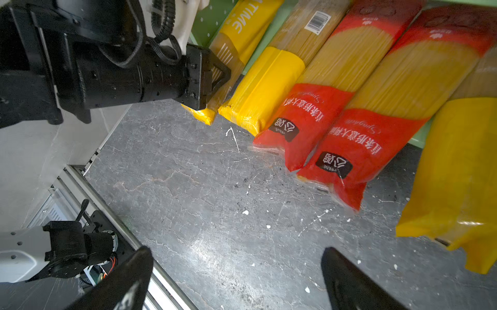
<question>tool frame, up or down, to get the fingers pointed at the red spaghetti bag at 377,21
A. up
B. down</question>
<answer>A</answer>
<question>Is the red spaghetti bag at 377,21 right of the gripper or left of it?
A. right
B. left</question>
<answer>A</answer>
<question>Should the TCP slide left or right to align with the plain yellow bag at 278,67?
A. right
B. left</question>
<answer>A</answer>
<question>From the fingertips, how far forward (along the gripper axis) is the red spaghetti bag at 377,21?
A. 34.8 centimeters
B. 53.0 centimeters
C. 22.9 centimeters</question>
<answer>C</answer>
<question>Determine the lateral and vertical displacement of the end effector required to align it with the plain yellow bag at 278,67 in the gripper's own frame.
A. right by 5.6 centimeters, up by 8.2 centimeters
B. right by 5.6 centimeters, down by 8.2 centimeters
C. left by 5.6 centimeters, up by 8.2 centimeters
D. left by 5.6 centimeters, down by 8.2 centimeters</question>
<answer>A</answer>
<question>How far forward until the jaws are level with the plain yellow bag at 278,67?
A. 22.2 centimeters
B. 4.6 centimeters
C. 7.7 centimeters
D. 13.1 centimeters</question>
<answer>A</answer>
